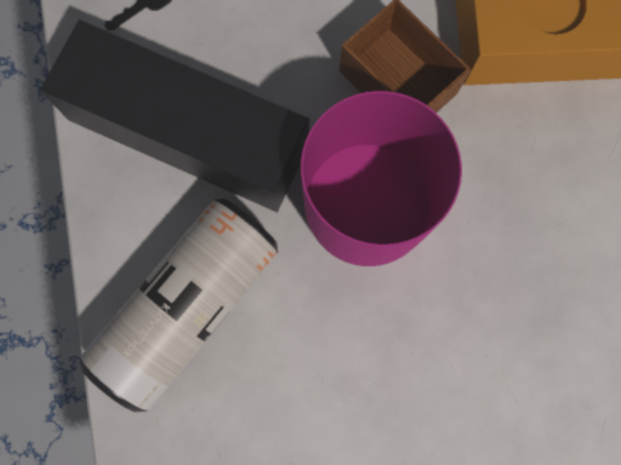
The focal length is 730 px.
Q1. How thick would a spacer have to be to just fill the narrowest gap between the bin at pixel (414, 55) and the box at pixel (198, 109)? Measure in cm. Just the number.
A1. 5.3

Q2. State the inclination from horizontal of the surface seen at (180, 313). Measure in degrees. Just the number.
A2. 18

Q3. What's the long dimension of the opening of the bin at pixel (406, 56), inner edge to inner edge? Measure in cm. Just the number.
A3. 6.5

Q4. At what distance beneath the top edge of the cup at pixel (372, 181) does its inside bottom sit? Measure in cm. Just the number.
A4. 8.9

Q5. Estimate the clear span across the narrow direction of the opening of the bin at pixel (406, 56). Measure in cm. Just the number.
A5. 4.6

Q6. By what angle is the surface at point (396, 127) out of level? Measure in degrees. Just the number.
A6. 88

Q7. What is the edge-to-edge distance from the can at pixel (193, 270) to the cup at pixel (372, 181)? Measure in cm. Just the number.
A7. 2.4

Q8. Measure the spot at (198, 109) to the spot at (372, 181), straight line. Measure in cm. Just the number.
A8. 12.8

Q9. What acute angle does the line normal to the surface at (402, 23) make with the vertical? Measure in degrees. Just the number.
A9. 90

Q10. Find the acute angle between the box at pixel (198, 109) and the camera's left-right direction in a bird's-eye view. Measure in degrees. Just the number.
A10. 24

